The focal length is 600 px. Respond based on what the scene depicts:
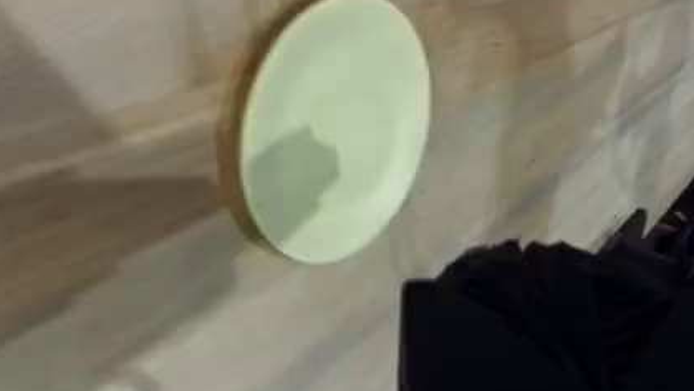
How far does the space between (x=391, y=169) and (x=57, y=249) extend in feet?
0.513

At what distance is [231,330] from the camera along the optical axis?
0.248 m

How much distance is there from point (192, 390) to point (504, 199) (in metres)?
0.252

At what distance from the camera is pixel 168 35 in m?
0.193

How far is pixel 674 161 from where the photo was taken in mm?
795

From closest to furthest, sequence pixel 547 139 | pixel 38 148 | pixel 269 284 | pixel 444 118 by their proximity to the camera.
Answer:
pixel 38 148 → pixel 269 284 → pixel 444 118 → pixel 547 139

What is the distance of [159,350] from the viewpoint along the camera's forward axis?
0.733 ft

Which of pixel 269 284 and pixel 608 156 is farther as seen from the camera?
pixel 608 156

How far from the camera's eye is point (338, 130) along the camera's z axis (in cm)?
26.1

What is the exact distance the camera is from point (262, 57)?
224 mm

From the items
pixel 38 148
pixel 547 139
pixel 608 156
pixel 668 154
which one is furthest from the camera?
pixel 668 154

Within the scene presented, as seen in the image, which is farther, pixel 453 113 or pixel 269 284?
pixel 453 113

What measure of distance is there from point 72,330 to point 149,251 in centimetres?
3.4

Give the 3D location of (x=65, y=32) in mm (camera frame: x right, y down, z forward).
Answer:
(-76, -44, 171)

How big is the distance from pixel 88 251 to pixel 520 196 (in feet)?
1.045

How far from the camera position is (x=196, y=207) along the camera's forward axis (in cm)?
21.9

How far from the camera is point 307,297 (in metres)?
0.279

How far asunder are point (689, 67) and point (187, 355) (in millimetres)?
712

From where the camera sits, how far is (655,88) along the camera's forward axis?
61.9 centimetres

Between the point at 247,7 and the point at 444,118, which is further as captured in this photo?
the point at 444,118

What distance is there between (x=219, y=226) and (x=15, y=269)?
7.0 centimetres

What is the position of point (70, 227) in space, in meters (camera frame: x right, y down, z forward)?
(-0.082, 0.010, 0.186)

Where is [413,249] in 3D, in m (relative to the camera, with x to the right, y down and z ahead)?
(0.038, 0.031, 0.340)
